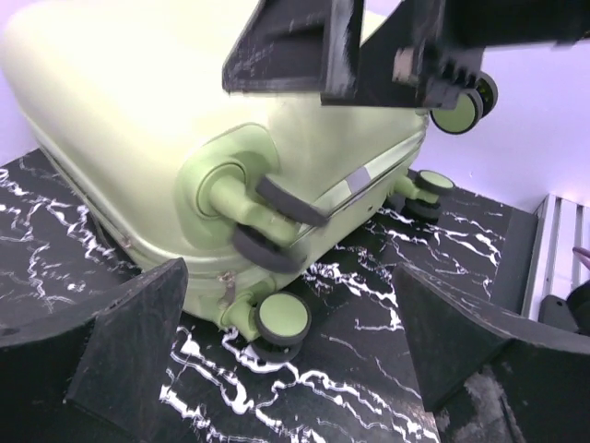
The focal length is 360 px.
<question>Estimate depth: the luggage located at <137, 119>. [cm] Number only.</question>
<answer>25.4</answer>
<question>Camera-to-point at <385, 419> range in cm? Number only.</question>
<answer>32.8</answer>
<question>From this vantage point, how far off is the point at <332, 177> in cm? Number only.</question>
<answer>32.6</answer>
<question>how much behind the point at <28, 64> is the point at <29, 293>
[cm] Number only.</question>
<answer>5.8</answer>
